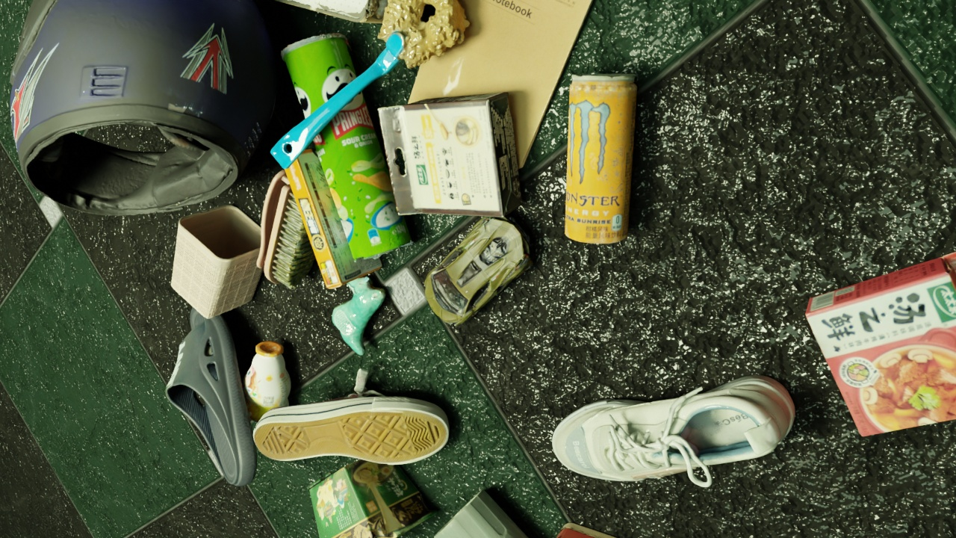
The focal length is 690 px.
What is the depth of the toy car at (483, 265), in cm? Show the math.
Edge pixels: (433, 312), (518, 228)
Real span across the line of sight ≈ 12.6 cm
Span in the image = √((518 − 433)² + (312 − 228)²) = 120 px
Distance from the camera = focal length × real span / span in the image = 690 × 12.6 / 120 = 72.5 cm
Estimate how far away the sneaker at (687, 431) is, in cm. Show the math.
Edge pixels: (556, 457), (794, 416)
Real span across the line of sight ≈ 22.7 cm
Span in the image = √((794 − 556)² + (457 − 416)²) = 242 px
Distance from the camera = focal length × real span / span in the image = 690 × 22.7 / 242 = 64.7 cm
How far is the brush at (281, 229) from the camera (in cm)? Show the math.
Edge pixels: (283, 170), (272, 283)
Real span across the line of sight ≈ 13.6 cm
Span in the image = √((283 − 272)² + (283 − 170)²) = 114 px
Distance from the camera = focal length × real span / span in the image = 690 × 13.6 / 114 = 82.3 cm
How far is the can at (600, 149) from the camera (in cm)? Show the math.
Edge pixels: (604, 75), (597, 244)
Real span across the line of sight ≈ 15.1 cm
Span in the image = √((604 − 597)² + (244 − 75)²) = 169 px
Distance from the camera = focal length × real span / span in the image = 690 × 15.1 / 169 = 61.7 cm
